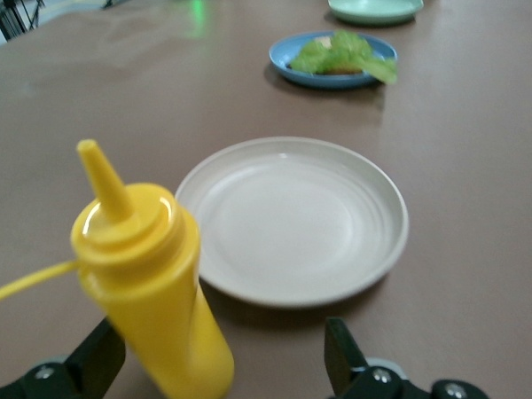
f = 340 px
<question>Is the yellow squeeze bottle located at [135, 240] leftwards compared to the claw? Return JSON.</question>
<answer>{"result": true}</answer>
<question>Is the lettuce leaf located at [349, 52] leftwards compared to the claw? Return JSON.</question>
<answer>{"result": false}</answer>
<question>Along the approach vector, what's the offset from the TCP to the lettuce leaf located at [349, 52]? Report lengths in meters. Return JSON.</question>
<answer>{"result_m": 0.339}</answer>
